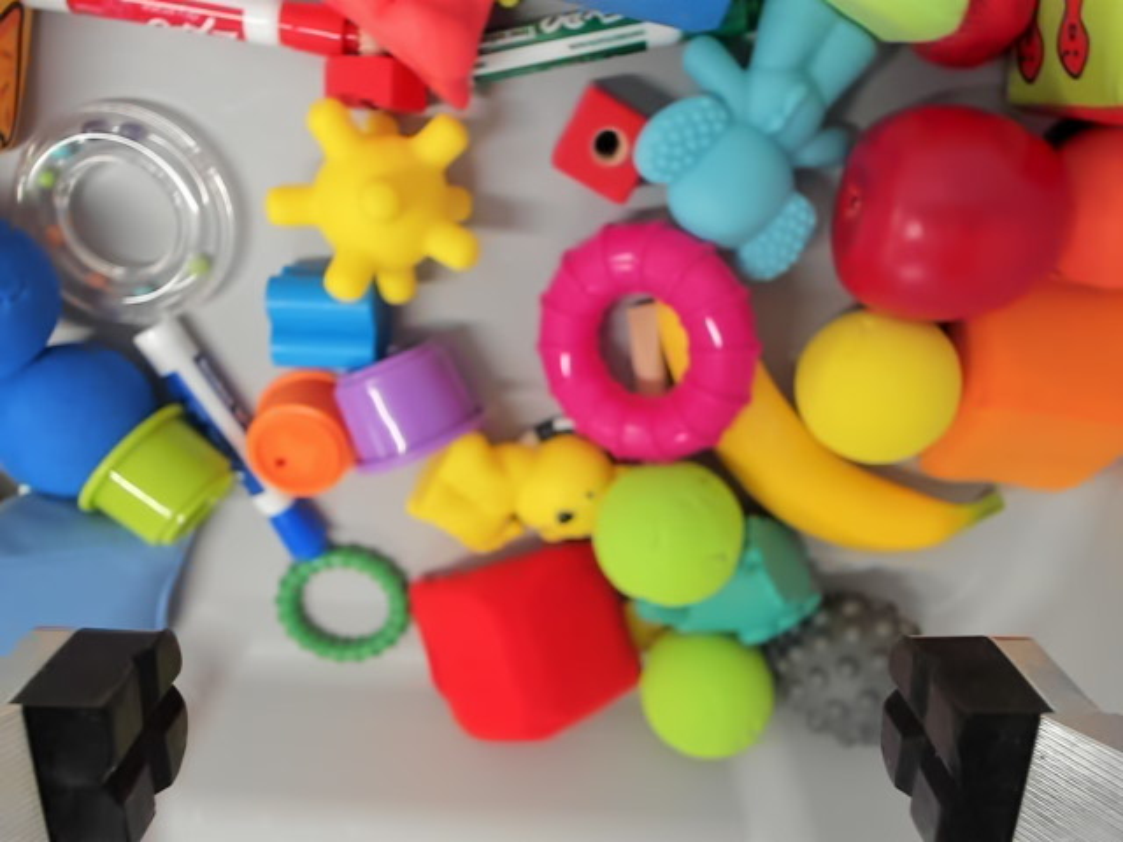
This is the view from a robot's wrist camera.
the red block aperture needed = 10 centimetres
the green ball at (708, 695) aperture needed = 6 centimetres
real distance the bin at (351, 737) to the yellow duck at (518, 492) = 15 centimetres
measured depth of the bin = 42 centimetres
